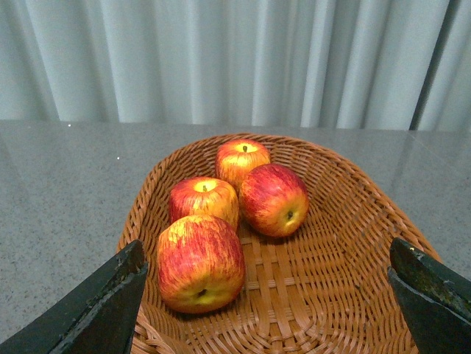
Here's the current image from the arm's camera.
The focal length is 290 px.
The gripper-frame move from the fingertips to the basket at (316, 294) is 61 mm to the right, 140 mm down and 91 mm forward.
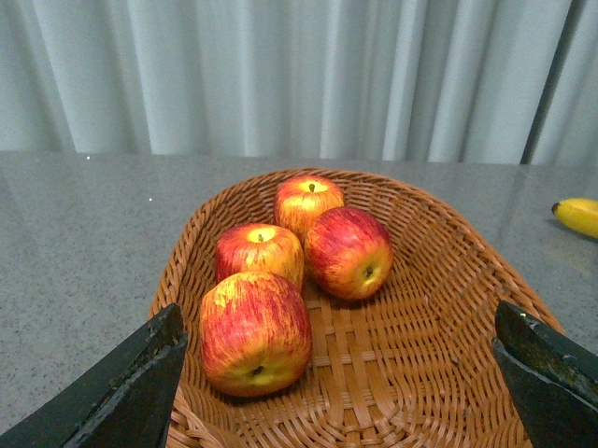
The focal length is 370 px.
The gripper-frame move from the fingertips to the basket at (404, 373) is 62 mm to the right, 139 mm down and 90 mm forward.
